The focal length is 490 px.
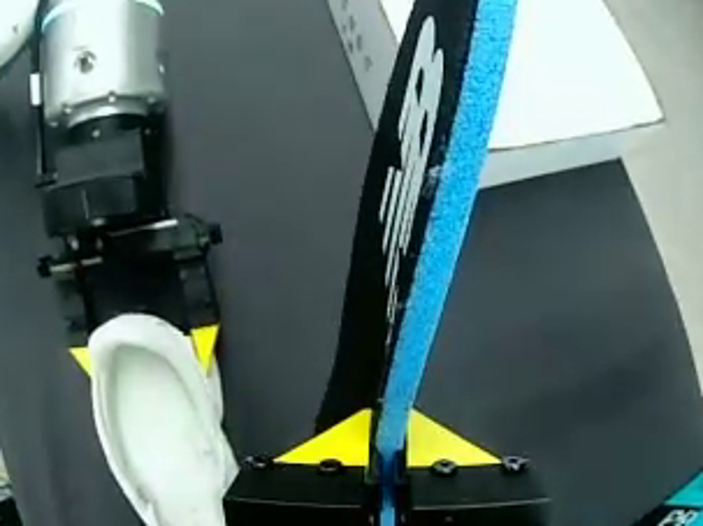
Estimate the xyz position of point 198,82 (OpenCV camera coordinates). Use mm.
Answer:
(-153, -175, 444)

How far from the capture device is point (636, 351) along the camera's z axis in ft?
1.514

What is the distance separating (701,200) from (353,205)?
1.791 metres

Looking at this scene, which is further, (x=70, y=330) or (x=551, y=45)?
(x=551, y=45)

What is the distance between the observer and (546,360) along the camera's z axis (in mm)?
439

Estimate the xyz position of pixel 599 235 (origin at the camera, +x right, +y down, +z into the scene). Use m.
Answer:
(0.270, -0.029, 0.488)

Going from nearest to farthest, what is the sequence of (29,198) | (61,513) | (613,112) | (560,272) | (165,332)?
(165,332)
(61,513)
(29,198)
(613,112)
(560,272)

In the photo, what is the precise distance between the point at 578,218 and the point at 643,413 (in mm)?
228

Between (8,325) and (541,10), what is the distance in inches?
23.32

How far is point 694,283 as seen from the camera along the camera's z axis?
1.461m

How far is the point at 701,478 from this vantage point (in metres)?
0.420

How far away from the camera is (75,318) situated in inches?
14.43

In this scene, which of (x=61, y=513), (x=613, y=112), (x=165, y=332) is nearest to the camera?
(x=165, y=332)

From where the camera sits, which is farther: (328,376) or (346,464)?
(328,376)

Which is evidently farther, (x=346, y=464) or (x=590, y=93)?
(x=590, y=93)

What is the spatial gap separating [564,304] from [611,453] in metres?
0.167

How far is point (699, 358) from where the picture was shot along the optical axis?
4.562ft

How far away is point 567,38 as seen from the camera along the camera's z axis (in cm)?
42.5

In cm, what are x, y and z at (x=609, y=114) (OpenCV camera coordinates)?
(24.6, -14.2, 41.0)

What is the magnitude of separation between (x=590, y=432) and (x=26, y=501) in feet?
1.740

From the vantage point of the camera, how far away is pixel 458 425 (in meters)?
0.408

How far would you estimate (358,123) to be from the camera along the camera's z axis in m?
0.464

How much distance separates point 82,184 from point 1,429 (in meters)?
0.249
